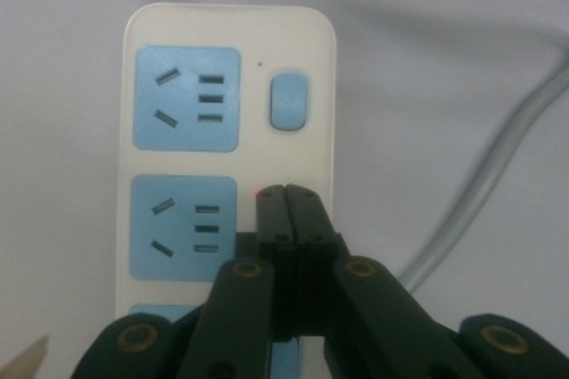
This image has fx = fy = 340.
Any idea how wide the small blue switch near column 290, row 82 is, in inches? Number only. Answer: 0.5
